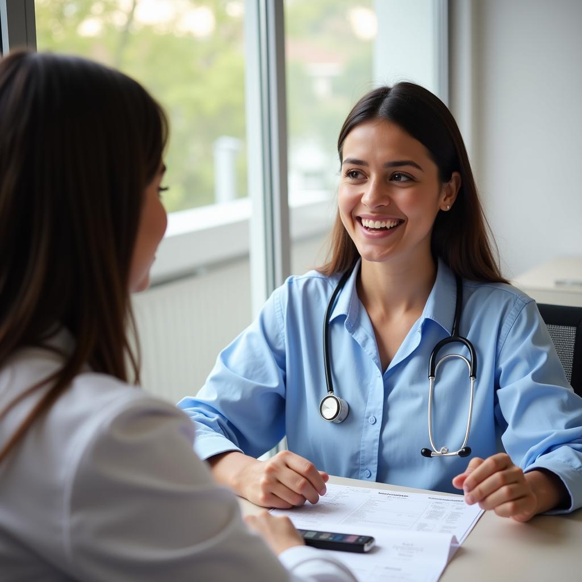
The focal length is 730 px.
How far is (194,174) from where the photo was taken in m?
5.65

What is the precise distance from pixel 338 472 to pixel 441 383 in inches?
10.8

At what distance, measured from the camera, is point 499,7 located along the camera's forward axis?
3.12 metres

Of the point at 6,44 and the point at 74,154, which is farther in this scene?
the point at 6,44

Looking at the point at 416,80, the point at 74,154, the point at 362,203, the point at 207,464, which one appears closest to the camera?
the point at 74,154

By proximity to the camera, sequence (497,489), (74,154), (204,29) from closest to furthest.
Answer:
(74,154) → (497,489) → (204,29)

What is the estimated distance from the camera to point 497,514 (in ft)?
3.62

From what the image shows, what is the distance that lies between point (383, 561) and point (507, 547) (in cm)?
19

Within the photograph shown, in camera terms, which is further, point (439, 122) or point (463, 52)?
point (463, 52)

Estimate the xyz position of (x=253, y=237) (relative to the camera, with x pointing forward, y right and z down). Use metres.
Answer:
(2.28, -0.12, -0.17)

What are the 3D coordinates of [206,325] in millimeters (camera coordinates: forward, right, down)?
(3191, -372, 151)

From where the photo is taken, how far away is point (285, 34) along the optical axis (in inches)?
83.5

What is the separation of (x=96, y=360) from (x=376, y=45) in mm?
2884

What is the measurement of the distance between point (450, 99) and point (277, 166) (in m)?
1.42

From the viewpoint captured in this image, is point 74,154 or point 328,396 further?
point 328,396

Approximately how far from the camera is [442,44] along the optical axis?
317 centimetres

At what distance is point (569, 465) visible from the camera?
119cm

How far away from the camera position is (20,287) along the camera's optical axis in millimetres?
670

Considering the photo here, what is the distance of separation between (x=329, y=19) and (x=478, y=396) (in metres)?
5.52

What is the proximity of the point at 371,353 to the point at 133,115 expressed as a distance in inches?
35.3

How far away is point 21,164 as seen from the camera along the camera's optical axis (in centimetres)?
65

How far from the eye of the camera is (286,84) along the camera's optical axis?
215cm

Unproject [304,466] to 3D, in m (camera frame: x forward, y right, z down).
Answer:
(1.16, 0.02, 0.28)
